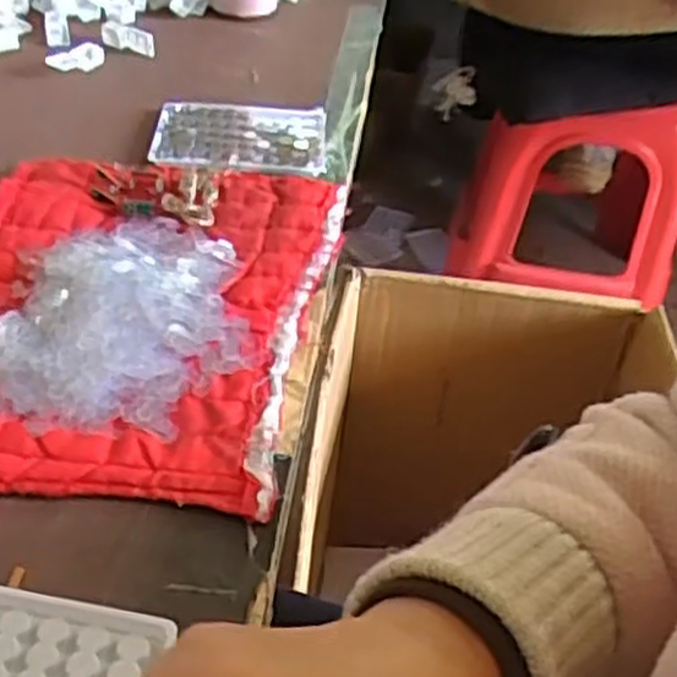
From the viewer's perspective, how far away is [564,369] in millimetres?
987

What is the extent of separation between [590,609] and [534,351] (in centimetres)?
72.1

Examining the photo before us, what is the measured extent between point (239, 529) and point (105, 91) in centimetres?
52.8

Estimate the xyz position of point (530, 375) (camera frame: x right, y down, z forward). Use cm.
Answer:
(20.9, 4.2, 99.3)

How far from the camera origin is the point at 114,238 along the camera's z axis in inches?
22.05

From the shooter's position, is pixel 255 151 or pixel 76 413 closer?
pixel 76 413

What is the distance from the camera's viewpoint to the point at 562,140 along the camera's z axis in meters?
1.486

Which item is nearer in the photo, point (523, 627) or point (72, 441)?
point (523, 627)

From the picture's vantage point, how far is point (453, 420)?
101.6cm

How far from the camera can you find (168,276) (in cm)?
53.3

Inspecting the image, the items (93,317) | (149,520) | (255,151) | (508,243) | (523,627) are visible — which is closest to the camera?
(523,627)

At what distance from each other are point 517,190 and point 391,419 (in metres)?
0.686

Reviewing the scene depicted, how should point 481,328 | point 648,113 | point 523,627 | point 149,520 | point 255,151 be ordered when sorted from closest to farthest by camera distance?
point 523,627 → point 149,520 → point 255,151 → point 481,328 → point 648,113

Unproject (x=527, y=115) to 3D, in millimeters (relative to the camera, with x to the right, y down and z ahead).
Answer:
(275, -326, 1375)

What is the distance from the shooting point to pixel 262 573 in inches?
15.49

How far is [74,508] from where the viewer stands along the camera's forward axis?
1.354 ft

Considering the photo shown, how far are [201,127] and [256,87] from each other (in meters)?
0.126

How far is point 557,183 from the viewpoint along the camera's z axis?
1.748 meters

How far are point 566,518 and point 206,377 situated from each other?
0.231 m

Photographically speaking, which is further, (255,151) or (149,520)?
(255,151)

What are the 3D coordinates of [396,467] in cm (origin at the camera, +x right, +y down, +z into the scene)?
(6.6, 15.1, 103.2)

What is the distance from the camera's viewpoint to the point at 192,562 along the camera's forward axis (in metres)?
0.397

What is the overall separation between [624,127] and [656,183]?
0.439 ft
